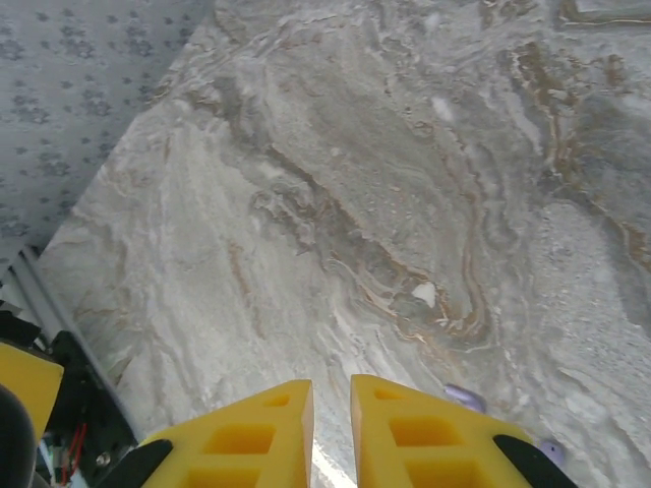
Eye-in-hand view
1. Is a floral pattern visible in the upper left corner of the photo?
Yes, a floral pattern is visible in the upper left corner.
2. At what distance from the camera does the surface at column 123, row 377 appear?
Roughly 45.7 cm from the viewpoint.
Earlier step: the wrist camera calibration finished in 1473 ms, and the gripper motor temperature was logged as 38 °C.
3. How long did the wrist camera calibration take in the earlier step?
The wrist camera calibration took 1473 ms.
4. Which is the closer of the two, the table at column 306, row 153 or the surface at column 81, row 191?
It's the table at column 306, row 153.
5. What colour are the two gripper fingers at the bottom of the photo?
The two gripper fingers are yellow.
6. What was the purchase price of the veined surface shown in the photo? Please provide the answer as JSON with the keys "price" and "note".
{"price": null, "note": "The purchase price cannot be determined from the photo."}
